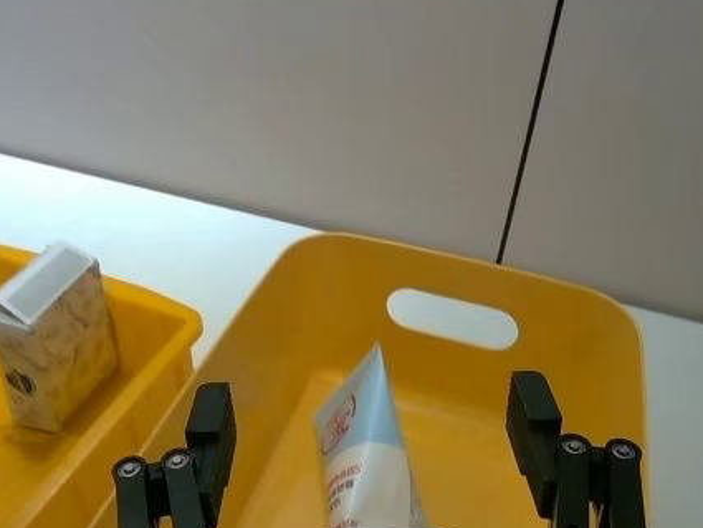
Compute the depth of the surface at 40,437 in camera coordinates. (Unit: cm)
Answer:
39.7 cm
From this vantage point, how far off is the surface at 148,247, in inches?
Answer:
22.1 in
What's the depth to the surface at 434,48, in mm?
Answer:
471 mm
